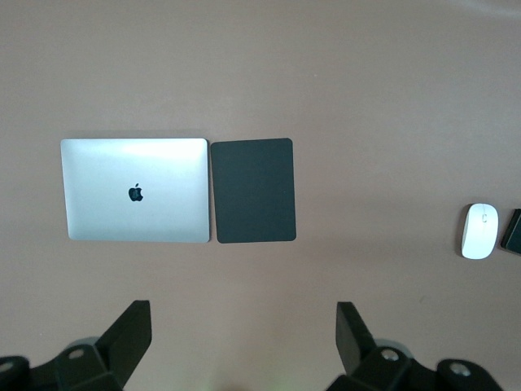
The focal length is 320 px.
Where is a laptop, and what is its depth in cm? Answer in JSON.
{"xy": [134, 191], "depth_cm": 64.3}
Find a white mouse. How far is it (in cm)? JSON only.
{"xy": [480, 232], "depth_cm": 61.0}
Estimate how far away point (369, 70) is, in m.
0.599
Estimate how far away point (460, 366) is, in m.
0.096
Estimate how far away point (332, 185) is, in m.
0.632
